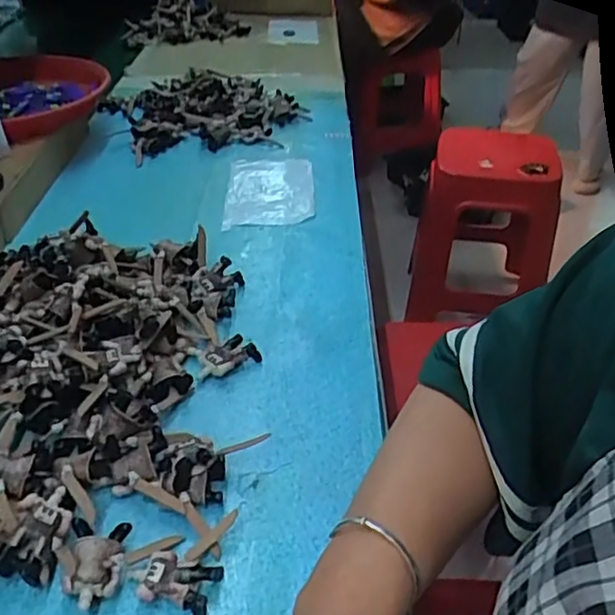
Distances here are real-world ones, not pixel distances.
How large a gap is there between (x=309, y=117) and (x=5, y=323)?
2.332 feet

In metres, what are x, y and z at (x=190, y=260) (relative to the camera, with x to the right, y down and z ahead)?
(-0.128, -0.051, 0.694)

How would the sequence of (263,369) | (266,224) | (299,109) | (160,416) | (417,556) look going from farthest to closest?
(299,109) > (266,224) > (263,369) > (160,416) > (417,556)

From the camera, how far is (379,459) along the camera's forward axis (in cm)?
44.2

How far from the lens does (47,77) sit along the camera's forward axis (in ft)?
3.677

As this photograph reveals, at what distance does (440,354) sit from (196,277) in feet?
0.976

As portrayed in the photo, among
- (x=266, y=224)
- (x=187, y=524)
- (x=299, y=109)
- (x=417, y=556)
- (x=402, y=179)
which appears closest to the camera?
(x=417, y=556)

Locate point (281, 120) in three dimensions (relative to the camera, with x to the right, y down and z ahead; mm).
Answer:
(-44, -318, 1081)

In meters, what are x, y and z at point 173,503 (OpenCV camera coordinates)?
(-0.096, 0.140, 0.455)

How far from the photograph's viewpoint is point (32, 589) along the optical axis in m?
0.410

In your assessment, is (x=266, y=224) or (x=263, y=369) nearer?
(x=263, y=369)

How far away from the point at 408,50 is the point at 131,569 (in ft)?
7.889

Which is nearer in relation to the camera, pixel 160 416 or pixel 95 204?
pixel 160 416

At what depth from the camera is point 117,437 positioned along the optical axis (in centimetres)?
49.1

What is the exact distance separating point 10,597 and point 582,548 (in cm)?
34.8

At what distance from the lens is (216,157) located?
3.227ft

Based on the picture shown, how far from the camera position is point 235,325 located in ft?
2.128

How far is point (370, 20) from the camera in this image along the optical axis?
2.262 m

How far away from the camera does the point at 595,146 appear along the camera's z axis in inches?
102.23

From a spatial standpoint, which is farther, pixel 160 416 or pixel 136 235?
pixel 136 235

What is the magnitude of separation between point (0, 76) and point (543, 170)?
1220 millimetres

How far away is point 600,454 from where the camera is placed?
29.8 centimetres

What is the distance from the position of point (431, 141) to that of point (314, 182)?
72.60 inches
